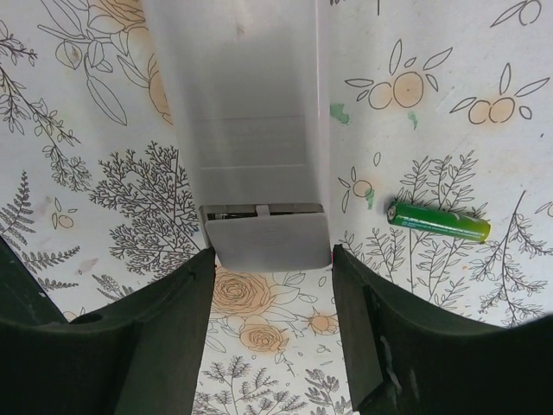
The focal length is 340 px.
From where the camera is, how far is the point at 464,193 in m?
0.145

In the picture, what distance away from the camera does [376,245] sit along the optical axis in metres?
0.162

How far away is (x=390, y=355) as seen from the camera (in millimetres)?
74

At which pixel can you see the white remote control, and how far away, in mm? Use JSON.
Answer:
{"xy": [238, 112], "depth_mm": 108}

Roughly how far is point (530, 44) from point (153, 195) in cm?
15.3

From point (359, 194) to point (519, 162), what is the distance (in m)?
0.065

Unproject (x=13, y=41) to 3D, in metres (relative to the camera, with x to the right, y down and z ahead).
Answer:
(-0.093, -0.060, 0.118)

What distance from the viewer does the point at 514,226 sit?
15.3cm

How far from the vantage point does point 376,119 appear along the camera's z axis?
0.423ft

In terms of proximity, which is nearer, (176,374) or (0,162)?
(176,374)

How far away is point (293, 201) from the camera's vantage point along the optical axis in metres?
0.125

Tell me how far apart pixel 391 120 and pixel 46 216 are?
0.529ft

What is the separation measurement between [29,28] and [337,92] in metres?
0.109

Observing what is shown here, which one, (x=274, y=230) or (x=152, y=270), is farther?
(x=152, y=270)

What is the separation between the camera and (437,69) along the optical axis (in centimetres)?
11.8

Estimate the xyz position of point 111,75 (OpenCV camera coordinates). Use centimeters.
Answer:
(-6.1, -5.0, 12.3)

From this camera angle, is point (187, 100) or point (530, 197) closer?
point (187, 100)

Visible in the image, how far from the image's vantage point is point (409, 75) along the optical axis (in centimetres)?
12.0
